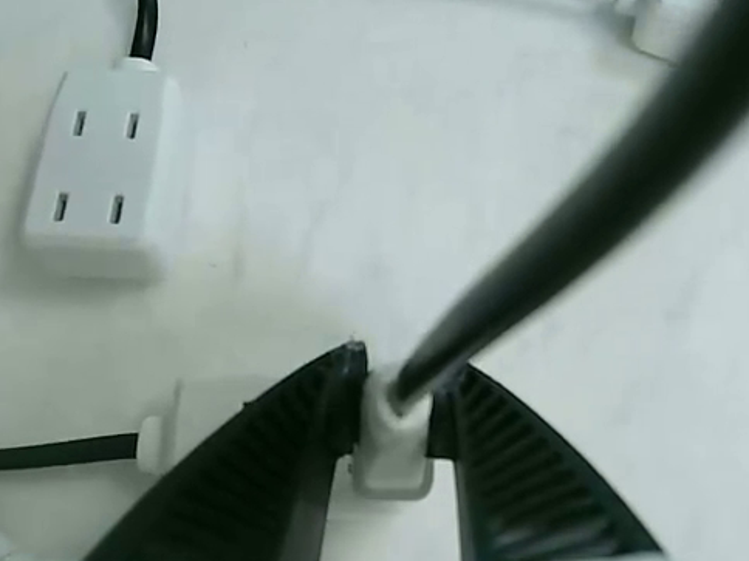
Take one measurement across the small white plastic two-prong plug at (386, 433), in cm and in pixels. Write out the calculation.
Physical span ≈ 1.2 cm
Endpoints: (361, 433), (427, 433)
Span in the image = 427 - 361 = 66 px
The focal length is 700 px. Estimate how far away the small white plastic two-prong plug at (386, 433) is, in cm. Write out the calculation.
Distance from the camera = focal length × physical span / span in the image = 700 × 1.2 / 66 = 12.7 cm
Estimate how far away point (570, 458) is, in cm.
10.3
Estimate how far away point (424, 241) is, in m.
0.176
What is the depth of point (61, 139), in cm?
15.6
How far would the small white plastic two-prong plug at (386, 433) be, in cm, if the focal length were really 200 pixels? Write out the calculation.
Distance from the camera = focal length × physical span / span in the image = 200 × 1.2 / 66 = 3.6 cm
